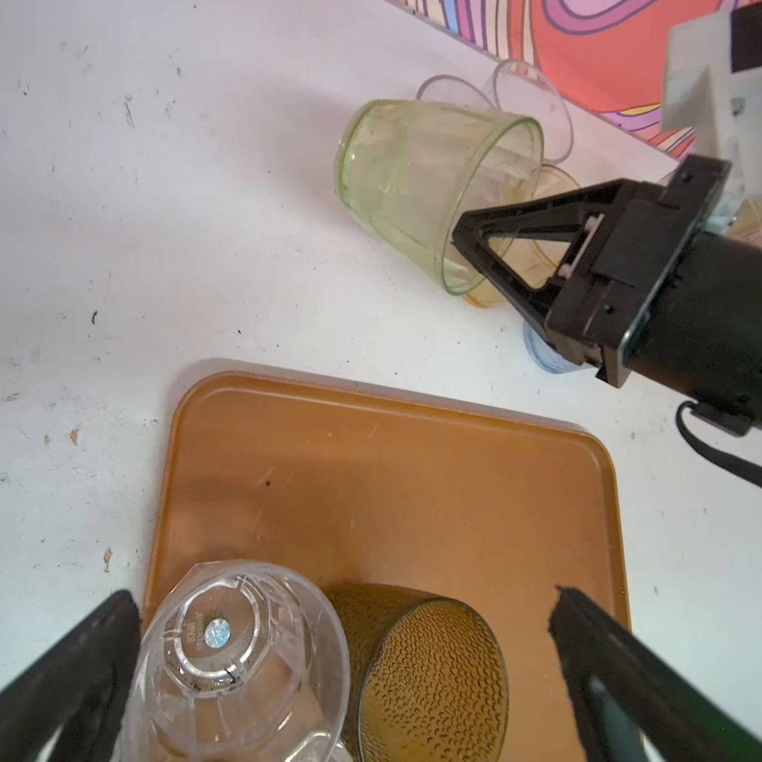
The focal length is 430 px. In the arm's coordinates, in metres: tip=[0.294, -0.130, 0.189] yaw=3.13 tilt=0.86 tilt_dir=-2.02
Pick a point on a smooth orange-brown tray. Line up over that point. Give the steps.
Smooth orange-brown tray: at (343, 485)
Going straight down, the gripper lands at: (208, 554)
Offset right in the picture ≈ 0.085 m
Offset up in the picture ≈ 0.037 m
Picture right, in the arm's axes = (cos(yaw), sin(yaw)) = (cos(3.13), sin(3.13)) = (-1.000, 0.012)
Picture up, in the arm's axes = (-sin(yaw), cos(yaw)) = (-0.012, -1.000)
Move = offset right × picture right + offset up × picture up = 0.085 × (-1.000, 0.012) + 0.037 × (-0.012, -1.000) = (-0.085, -0.036) m
Target = tip + move = (0.294, -0.130) + (-0.085, -0.036) = (0.209, -0.166) m
Length of the move = √((-0.085)² + (-0.036)²) = 0.092 m
Lined up before moving (within 0.02 m)? 0.092 ≥ 0.02, so no
